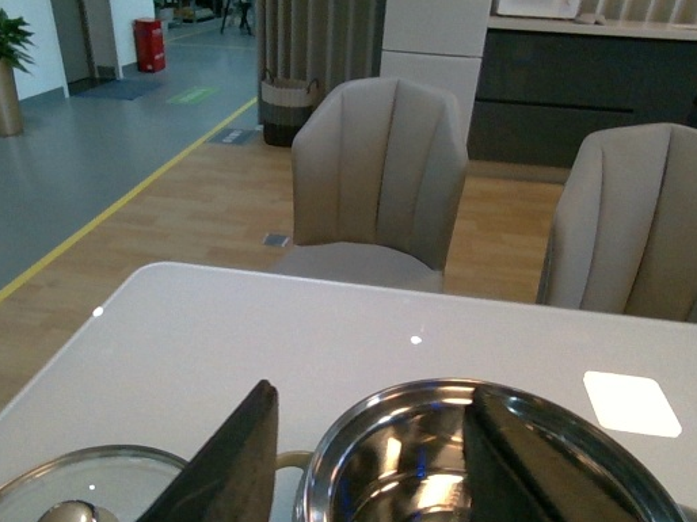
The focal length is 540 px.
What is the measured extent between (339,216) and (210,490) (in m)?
1.582

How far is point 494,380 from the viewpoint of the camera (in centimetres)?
66.3

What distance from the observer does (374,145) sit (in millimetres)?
1548

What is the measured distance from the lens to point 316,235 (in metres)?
1.634

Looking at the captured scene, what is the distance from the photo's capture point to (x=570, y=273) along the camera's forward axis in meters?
1.153

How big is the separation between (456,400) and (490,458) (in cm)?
34.7

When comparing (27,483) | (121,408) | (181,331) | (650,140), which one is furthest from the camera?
(650,140)

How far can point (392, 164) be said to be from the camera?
1.549 meters

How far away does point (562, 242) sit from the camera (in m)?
1.126

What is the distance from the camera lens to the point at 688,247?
118.1 centimetres

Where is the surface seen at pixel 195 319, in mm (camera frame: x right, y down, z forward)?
(-212, 81, 741)

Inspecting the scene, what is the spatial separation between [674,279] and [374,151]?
0.806m

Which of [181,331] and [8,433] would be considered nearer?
[8,433]

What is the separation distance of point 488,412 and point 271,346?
0.623 metres

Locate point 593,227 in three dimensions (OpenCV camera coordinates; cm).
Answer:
(50.6, -6.9, 114.7)

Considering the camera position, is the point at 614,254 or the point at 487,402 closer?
the point at 487,402

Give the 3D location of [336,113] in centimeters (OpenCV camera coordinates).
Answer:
(-3.3, -41.0, 152.9)

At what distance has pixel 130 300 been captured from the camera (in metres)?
0.773

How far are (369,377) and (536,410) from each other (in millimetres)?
268

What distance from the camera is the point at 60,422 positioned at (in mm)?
557

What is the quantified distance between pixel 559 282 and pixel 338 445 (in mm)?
902

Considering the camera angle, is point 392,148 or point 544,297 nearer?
point 544,297

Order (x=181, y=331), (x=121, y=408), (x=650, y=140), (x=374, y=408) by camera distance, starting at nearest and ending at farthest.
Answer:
(x=374, y=408), (x=121, y=408), (x=181, y=331), (x=650, y=140)
